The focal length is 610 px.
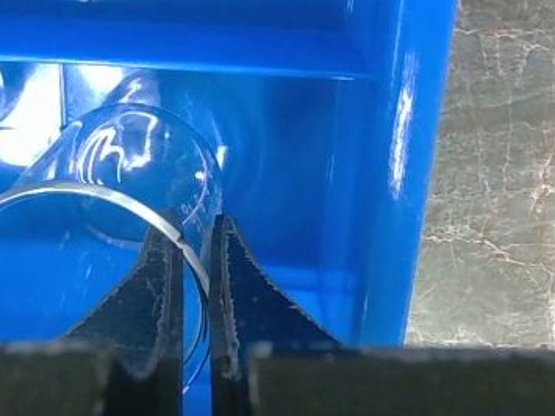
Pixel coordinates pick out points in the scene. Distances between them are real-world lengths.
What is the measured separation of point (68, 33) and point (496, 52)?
12.9 centimetres

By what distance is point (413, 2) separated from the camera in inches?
4.09

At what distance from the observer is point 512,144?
20.4 centimetres

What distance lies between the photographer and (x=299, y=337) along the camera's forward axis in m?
0.081

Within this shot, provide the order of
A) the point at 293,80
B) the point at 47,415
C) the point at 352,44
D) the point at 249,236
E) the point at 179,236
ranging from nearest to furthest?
the point at 47,415 < the point at 179,236 < the point at 352,44 < the point at 293,80 < the point at 249,236

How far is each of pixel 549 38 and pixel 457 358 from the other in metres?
0.180

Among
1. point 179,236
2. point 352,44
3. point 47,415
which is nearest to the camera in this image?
point 47,415

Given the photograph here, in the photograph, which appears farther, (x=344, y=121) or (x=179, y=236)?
(x=344, y=121)

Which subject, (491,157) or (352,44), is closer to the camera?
(352,44)

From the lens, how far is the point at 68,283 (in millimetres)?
159

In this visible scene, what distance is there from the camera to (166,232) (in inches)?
4.97

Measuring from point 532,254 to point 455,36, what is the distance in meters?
0.081

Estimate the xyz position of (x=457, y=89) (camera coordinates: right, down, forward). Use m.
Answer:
(0.056, -0.038, 0.197)

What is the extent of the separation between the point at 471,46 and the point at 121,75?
0.361 ft

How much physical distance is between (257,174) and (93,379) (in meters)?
0.171

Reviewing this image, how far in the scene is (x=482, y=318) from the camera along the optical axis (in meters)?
0.231

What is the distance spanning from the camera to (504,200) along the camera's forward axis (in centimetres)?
21.2

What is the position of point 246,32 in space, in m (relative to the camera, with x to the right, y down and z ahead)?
(-0.009, -0.051, 0.174)

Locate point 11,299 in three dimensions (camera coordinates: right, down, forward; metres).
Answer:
(-0.069, 0.024, 0.155)

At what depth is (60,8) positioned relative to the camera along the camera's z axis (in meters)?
0.181

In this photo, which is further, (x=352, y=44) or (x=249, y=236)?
(x=249, y=236)

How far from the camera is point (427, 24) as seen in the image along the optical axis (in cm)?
10.6
